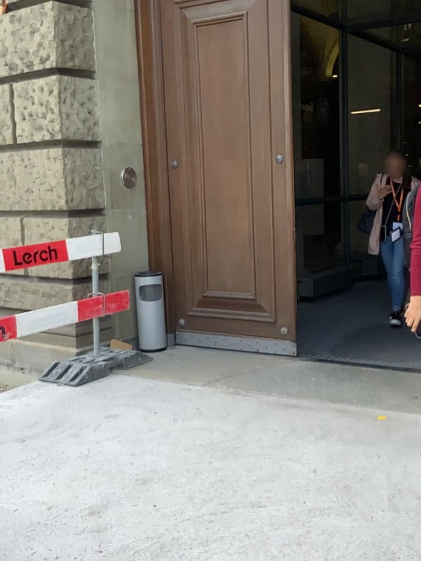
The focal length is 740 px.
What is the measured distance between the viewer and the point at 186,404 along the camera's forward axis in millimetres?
4504

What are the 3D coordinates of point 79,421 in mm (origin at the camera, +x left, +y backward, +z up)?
(756, -4295, -813)

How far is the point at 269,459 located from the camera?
143 inches

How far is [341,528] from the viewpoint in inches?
116

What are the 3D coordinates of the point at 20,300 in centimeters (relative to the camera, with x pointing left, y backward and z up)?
(128, -504, -14)

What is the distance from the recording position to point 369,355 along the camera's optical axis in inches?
194

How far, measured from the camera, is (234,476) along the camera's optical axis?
3.47m

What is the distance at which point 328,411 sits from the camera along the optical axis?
4.24m

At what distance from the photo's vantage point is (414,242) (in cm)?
342

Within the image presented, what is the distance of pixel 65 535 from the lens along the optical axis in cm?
302

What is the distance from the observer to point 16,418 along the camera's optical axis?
4.39 meters

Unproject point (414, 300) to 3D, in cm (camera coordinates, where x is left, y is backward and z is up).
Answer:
(-94, -337, -9)
